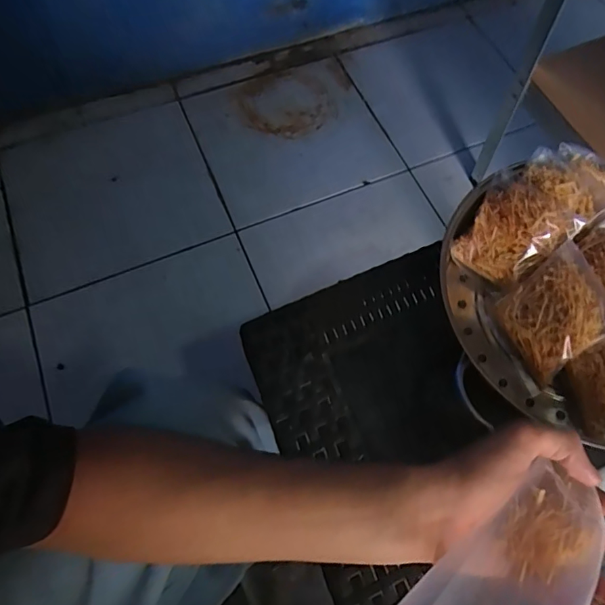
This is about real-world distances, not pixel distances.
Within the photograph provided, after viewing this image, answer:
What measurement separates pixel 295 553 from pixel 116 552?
0.109 m

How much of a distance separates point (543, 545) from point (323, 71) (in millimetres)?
1119

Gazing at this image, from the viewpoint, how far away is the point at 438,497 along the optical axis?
0.912 feet

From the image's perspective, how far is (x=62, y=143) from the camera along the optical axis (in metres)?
1.106

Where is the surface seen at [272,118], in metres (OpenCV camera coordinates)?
(-0.064, -0.410, 1.085)

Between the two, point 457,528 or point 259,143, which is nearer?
point 457,528

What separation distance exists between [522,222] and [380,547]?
0.284 m

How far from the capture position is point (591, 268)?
395 millimetres

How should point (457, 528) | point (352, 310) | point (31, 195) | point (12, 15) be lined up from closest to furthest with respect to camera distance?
point (457, 528) < point (352, 310) < point (12, 15) < point (31, 195)

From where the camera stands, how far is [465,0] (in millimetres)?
1259

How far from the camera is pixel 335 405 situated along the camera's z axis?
0.424 m

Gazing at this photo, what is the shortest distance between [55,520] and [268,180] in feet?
2.651

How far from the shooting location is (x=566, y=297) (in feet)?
1.258

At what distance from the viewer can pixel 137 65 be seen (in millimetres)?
1094

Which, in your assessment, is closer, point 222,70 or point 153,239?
point 153,239

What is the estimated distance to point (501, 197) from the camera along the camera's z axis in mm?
419

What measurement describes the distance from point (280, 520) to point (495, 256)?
0.284 m

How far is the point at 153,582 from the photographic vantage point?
38.7 centimetres

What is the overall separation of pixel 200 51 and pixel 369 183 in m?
0.483

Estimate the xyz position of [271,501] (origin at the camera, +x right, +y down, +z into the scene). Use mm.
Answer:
(-17, 115, 295)

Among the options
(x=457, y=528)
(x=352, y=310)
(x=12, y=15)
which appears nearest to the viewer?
(x=457, y=528)

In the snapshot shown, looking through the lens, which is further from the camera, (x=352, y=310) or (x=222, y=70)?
(x=222, y=70)

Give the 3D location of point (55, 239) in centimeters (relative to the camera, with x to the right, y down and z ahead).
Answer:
(-50.3, -13.3, 107.1)
